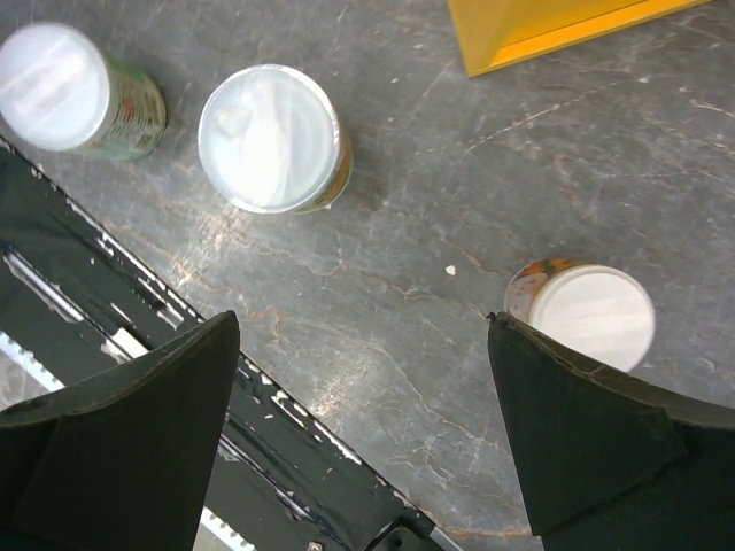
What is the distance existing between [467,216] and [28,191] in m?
0.321

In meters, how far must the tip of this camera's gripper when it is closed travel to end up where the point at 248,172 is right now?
0.125

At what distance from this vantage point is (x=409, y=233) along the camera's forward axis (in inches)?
12.49

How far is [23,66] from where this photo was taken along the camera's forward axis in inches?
9.78

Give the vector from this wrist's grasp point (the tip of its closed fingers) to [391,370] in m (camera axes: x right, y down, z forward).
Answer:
(0.019, 0.052, 0.181)

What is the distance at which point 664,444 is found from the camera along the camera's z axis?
0.063m

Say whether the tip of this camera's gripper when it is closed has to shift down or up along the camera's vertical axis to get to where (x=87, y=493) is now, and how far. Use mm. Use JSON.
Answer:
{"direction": "down", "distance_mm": 17}

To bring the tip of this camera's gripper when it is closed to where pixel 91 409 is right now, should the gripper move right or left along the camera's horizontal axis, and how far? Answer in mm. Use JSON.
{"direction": "left", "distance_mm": 44}

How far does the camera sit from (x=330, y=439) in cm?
33.9

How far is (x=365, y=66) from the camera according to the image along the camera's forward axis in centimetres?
30.5

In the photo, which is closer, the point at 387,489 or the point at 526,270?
the point at 526,270

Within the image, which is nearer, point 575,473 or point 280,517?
point 575,473

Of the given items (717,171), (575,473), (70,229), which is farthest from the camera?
(70,229)

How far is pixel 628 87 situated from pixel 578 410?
0.291 meters

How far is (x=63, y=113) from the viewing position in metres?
0.250

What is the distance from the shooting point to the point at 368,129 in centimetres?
31.0

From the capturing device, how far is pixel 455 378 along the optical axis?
0.328m

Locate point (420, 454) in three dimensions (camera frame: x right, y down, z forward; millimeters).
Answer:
(40, 134, 337)

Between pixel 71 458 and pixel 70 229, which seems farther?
pixel 70 229

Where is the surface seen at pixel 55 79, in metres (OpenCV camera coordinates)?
(-0.174, -0.110, 0.248)

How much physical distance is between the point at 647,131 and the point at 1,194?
0.461 meters

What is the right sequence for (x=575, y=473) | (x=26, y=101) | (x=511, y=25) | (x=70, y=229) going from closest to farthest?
(x=575, y=473) < (x=511, y=25) < (x=26, y=101) < (x=70, y=229)

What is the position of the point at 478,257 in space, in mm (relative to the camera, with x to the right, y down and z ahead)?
(78, -13, 317)

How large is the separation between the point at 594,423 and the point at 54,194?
376 mm

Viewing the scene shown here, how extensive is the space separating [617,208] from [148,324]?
1.141ft

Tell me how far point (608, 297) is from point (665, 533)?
19.5 centimetres

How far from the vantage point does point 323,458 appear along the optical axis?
34.1cm
